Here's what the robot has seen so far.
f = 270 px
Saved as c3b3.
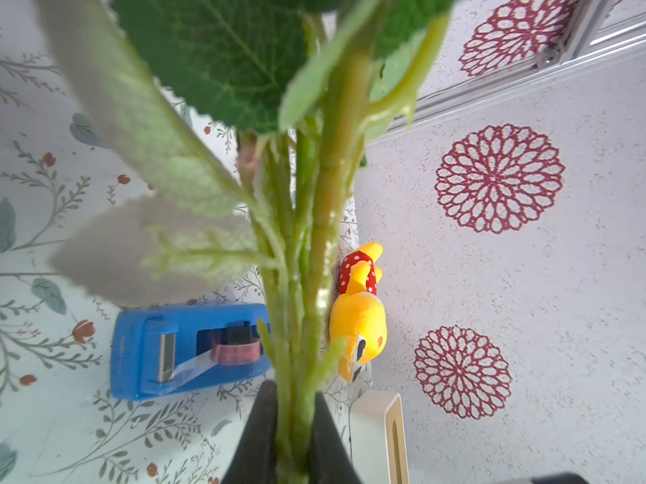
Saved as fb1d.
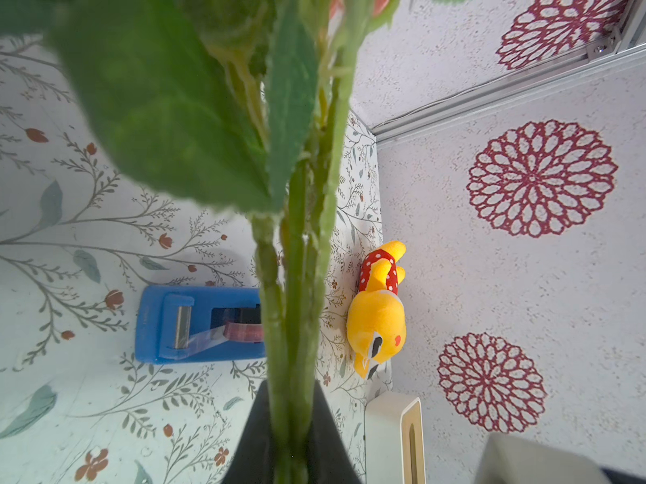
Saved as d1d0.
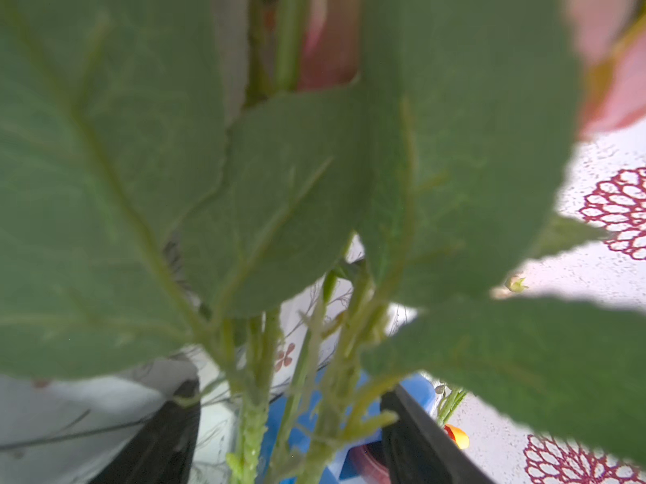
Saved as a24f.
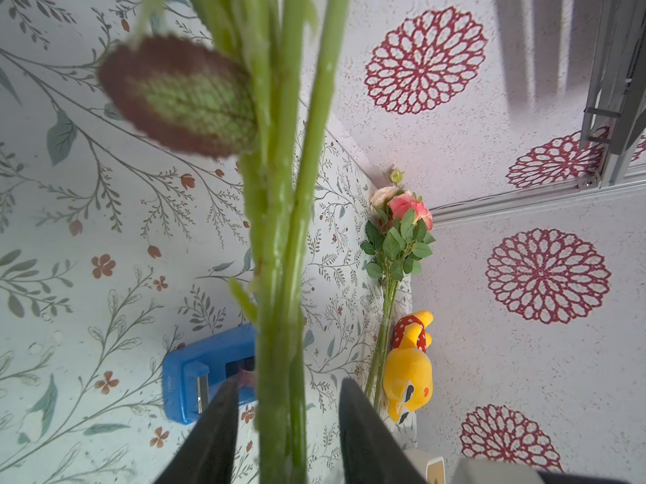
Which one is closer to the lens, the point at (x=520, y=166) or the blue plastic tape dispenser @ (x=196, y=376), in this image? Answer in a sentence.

Of the blue plastic tape dispenser @ (x=196, y=376) and the point at (x=520, y=166), the one nearer the lens is the blue plastic tape dispenser @ (x=196, y=376).

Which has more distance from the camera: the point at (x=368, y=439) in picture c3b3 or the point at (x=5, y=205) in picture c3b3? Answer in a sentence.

Out of the point at (x=5, y=205) in picture c3b3 and the point at (x=368, y=439) in picture c3b3, the one further from the camera is the point at (x=368, y=439) in picture c3b3.

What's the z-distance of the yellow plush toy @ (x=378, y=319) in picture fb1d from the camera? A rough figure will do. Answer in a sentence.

The yellow plush toy @ (x=378, y=319) in picture fb1d lies at roughly 40 cm from the camera.

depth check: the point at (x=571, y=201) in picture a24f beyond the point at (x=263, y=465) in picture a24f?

Yes.

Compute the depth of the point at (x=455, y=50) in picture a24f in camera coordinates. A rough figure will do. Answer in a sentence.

From the lens, the point at (x=455, y=50) in picture a24f is about 41 cm away.

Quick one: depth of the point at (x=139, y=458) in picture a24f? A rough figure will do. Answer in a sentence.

The depth of the point at (x=139, y=458) in picture a24f is 18 cm.

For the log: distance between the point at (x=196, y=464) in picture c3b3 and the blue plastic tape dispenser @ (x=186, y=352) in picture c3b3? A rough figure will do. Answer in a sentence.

Between the point at (x=196, y=464) in picture c3b3 and the blue plastic tape dispenser @ (x=186, y=352) in picture c3b3, the distance is 9 cm.

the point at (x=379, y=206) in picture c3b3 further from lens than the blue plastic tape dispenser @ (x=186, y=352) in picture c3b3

Yes.

